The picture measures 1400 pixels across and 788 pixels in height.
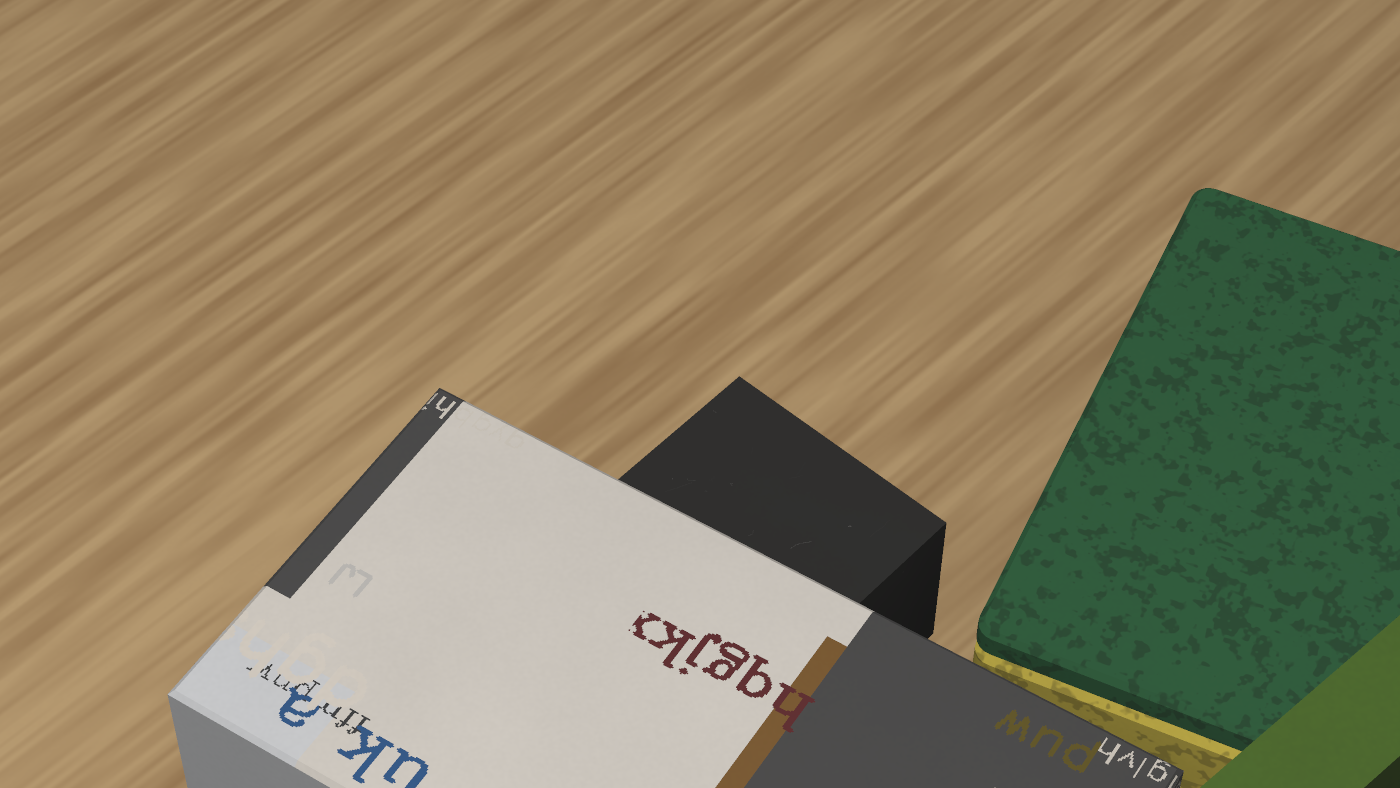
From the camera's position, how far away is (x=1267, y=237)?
55.2 centimetres

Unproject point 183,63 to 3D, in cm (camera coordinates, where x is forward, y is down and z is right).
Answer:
(62.7, -6.5, -10.2)

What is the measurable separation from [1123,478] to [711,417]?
0.227 feet

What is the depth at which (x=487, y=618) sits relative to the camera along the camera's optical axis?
1.492 ft

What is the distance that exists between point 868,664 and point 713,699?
2.3 cm

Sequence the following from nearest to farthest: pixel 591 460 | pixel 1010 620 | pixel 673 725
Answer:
pixel 673 725, pixel 1010 620, pixel 591 460

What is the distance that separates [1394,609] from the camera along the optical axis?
0.50m

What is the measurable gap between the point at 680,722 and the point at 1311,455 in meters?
0.13

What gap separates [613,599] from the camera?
0.46 metres

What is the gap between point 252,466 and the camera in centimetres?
56.4

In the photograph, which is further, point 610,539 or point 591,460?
point 591,460

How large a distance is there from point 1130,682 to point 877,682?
0.06 m

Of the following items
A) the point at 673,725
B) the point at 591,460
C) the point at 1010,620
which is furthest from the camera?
the point at 591,460

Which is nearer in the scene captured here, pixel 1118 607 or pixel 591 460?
pixel 1118 607

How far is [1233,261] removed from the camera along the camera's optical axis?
548 mm

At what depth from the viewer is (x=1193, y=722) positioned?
19.35 inches

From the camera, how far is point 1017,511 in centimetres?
56.0

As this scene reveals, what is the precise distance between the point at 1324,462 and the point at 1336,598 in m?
0.03

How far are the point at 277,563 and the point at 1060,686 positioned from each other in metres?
0.14

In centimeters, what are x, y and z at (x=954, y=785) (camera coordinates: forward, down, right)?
(43.8, 5.4, 3.5)

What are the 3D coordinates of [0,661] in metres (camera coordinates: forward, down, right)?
(0.538, 0.045, -0.118)

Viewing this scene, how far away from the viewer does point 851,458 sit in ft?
1.73

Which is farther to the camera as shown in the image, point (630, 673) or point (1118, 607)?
point (1118, 607)
